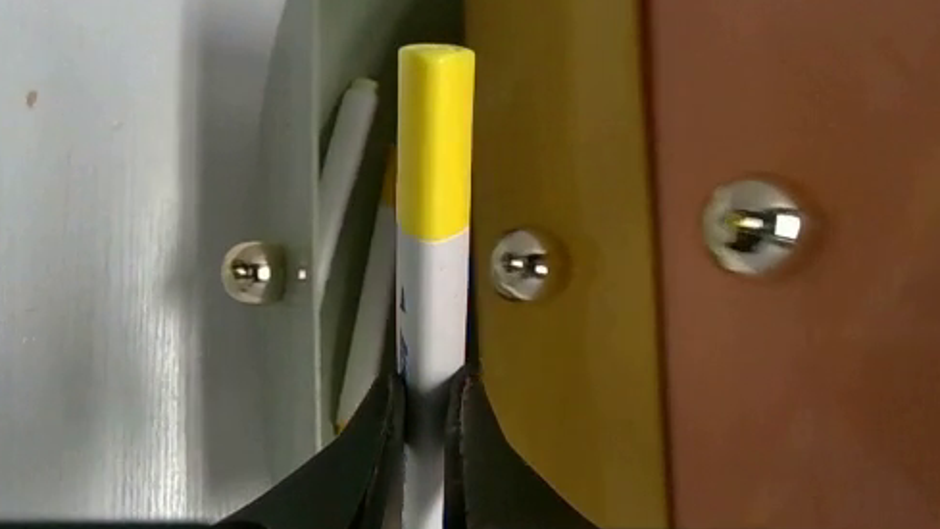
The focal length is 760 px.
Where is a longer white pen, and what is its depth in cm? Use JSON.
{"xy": [435, 74], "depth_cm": 10.8}
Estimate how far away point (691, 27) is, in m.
0.172
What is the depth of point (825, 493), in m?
0.148
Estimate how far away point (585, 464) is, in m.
0.205
